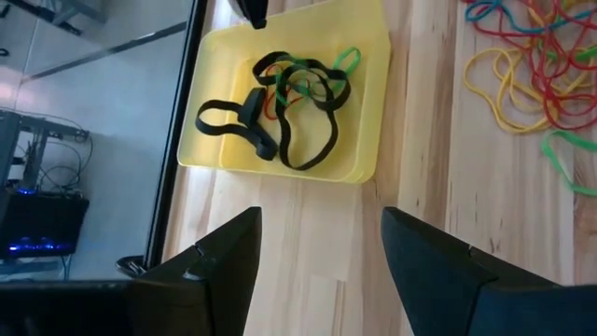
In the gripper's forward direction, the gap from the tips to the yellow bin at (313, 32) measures 30.1 cm.
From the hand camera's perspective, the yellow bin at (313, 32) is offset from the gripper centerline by 8.8 cm up.
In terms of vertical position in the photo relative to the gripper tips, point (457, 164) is further up.
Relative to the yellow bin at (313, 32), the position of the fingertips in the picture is lower.
